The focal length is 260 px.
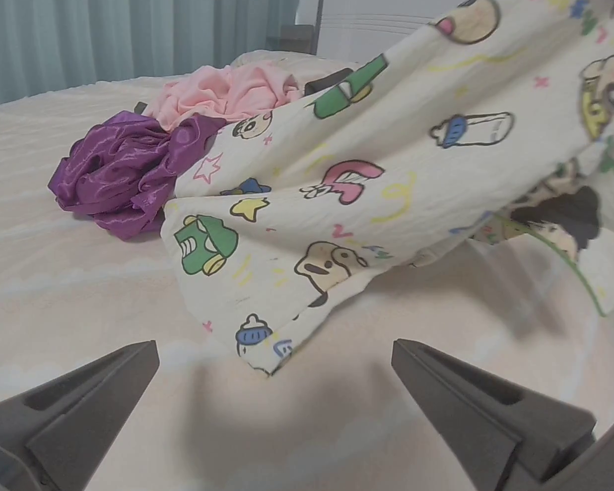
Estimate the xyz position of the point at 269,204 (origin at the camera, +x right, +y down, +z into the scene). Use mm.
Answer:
(-21, -23, 141)

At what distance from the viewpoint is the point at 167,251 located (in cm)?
19.3

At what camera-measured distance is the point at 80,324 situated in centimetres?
12.9

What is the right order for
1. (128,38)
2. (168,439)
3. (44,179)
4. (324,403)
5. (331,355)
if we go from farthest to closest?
(128,38)
(44,179)
(331,355)
(324,403)
(168,439)

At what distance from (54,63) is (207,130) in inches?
57.05

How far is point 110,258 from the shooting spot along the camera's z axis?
0.17 m

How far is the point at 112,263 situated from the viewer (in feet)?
0.56

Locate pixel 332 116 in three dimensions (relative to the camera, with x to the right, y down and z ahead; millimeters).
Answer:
(15, -70, 131)

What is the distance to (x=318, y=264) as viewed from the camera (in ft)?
0.51

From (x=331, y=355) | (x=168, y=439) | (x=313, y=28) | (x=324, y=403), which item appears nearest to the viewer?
(x=168, y=439)

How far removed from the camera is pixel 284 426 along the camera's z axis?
123 millimetres

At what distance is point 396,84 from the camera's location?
0.372ft

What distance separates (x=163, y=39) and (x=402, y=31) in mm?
1110

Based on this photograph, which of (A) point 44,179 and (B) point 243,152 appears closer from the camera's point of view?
(B) point 243,152

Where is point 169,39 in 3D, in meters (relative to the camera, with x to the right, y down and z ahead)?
(-0.664, -1.023, 0.926)

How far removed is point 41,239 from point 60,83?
1387 millimetres

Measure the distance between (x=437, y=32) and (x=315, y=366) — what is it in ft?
0.62

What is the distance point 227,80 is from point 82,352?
318mm

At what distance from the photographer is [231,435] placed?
11.4 centimetres

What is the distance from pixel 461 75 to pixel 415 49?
2.5 cm

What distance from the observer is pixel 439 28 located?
0.09 m

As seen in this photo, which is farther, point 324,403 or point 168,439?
point 324,403

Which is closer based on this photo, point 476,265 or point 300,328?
point 300,328
